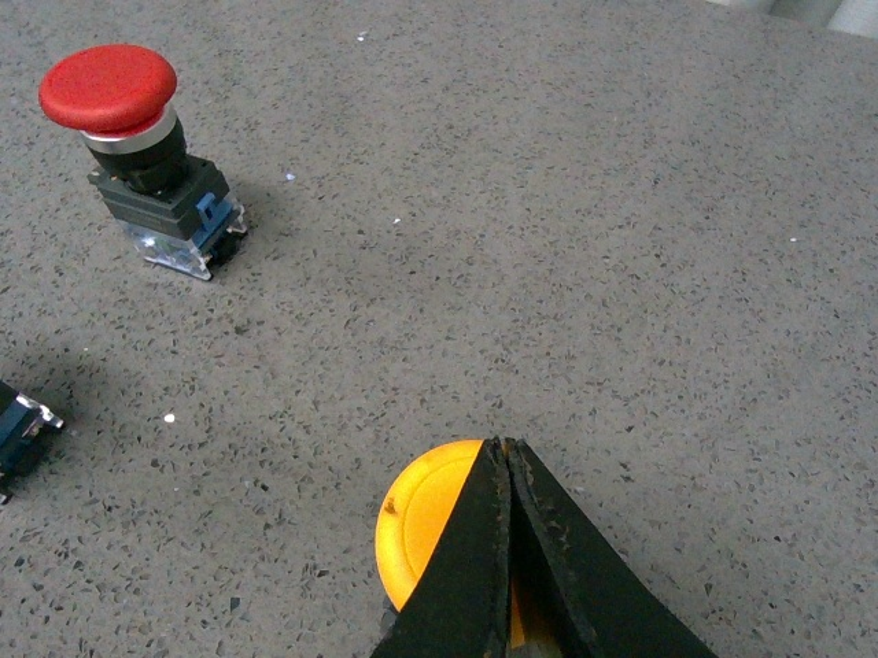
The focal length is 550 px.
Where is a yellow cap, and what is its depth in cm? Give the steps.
Position in the image: (421, 496)
Edges: (383, 581), (445, 444)
Apparent size = sqrt((445 - 383)^2 + (581 - 444)^2) = 150 px
True size ≈ 2.8 cm
Distance = focal length * true size / apparent size = 550 * 2.8 / 150 = 10.3 cm
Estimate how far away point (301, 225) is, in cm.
23.8
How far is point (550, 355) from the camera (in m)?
0.208
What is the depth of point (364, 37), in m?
0.312
